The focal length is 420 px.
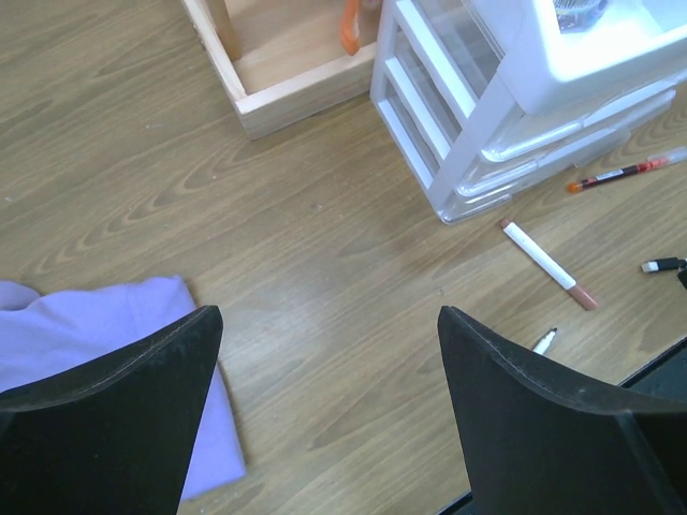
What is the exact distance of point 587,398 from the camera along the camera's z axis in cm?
7.0

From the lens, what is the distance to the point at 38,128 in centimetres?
44.0

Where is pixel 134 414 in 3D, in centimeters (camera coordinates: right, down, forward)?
(-4.6, 3.3, 9.1)

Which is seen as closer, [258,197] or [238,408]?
[238,408]

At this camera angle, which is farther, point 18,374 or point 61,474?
point 18,374

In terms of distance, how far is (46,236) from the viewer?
0.415 m

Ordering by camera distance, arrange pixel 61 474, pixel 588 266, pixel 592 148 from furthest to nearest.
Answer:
pixel 588 266 > pixel 592 148 > pixel 61 474

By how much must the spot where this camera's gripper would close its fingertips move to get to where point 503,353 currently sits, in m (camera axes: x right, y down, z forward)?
(0.043, 0.003, -0.051)

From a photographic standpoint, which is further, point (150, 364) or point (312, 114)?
point (312, 114)

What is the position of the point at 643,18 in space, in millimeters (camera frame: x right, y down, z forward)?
(173, -142, 243)

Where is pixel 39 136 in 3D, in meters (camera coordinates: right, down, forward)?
(-0.324, -0.133, 0.438)

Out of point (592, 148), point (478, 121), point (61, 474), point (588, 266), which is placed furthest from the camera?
point (588, 266)

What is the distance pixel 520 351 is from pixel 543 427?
0.098 feet

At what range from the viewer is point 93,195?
0.426 m

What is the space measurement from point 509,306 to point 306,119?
285mm

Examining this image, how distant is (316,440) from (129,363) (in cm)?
32.2

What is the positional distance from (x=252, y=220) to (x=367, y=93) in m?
0.188

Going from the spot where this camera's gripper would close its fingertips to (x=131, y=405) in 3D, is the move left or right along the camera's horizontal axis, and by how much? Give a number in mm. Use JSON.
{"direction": "left", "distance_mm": 40}

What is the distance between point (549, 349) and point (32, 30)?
649 mm

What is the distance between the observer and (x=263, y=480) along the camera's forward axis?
374mm

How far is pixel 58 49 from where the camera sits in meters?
0.461

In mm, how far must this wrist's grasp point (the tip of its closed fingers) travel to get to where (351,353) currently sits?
260

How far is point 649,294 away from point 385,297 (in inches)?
10.55

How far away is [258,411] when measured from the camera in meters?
0.386

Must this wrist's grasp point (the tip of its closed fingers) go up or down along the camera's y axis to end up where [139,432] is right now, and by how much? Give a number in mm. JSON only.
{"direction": "down", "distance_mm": 19}

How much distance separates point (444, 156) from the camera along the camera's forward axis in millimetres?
358

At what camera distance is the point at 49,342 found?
1.151ft
